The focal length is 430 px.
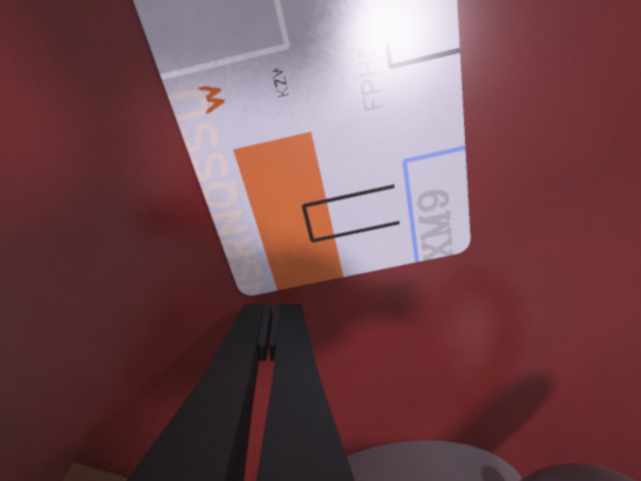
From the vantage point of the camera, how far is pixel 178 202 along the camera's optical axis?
0.091 metres

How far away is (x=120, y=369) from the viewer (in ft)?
0.365

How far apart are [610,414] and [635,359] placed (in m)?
0.021

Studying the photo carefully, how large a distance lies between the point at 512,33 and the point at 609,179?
0.039m

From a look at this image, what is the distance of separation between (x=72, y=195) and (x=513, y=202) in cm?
9.3

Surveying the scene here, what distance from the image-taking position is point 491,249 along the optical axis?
3.94 inches

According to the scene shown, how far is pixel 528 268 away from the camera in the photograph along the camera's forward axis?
0.103 meters

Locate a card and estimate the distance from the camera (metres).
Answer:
[319, 130], 0.085 metres

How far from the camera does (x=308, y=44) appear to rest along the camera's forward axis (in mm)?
77

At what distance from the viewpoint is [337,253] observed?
98 mm

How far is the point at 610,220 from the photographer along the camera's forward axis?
0.322 ft

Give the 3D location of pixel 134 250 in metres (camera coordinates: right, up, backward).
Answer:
(-0.041, -0.002, -0.096)

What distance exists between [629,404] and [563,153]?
84mm

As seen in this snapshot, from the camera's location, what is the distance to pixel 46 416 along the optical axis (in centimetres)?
11.8

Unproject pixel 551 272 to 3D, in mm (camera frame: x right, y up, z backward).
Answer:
(55, -7, -104)
